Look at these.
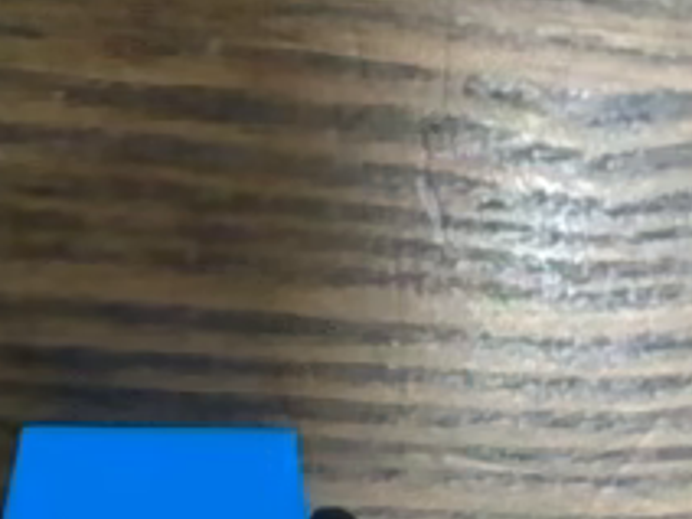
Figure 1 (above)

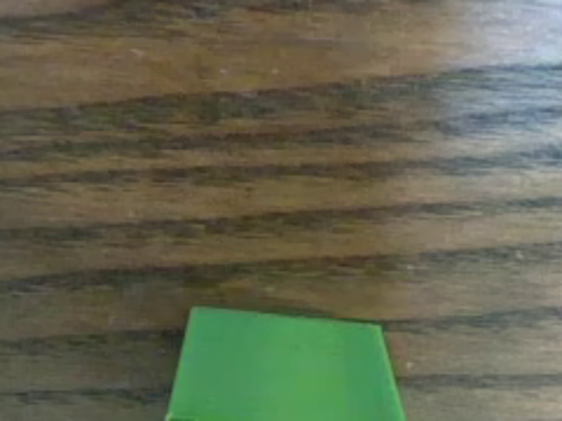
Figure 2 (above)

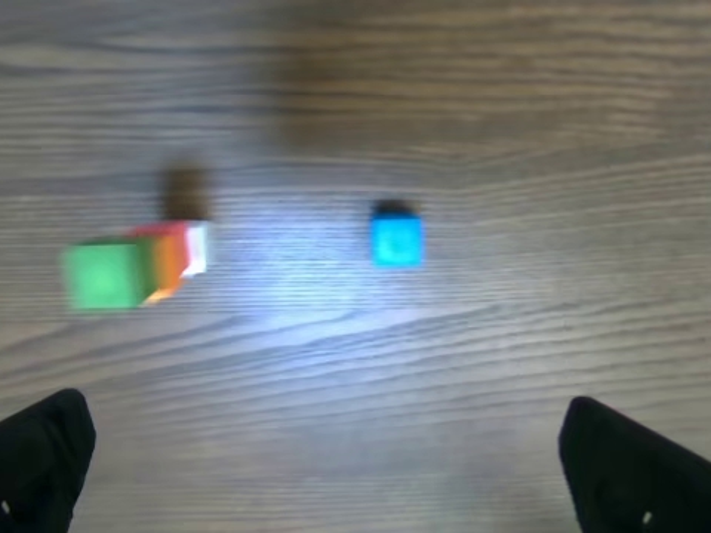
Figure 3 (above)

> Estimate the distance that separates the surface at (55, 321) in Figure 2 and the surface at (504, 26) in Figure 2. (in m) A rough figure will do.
Measured point to point, the surface at (55, 321) in Figure 2 and the surface at (504, 26) in Figure 2 are 0.07 m apart.
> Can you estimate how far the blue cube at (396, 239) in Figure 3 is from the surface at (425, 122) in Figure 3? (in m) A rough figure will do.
A string stretched from the surface at (425, 122) in Figure 3 to the blue cube at (396, 239) in Figure 3 would measure 0.07 m.
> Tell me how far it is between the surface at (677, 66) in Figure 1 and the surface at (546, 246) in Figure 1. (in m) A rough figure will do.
The direct distance between the surface at (677, 66) in Figure 1 and the surface at (546, 246) in Figure 1 works out to 0.02 m.
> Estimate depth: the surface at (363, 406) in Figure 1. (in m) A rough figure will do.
The surface at (363, 406) in Figure 1 appears at a camera distance of 0.10 m.
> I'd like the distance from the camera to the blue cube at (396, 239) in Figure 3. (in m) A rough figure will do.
From the lens, the blue cube at (396, 239) in Figure 3 is about 0.26 m away.
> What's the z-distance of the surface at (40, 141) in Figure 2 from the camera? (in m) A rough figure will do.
The distance between the lens and the surface at (40, 141) in Figure 2 is 0.09 m.
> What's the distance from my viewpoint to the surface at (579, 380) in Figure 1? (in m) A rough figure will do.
The distance between the lens and the surface at (579, 380) in Figure 1 is 0.10 m.
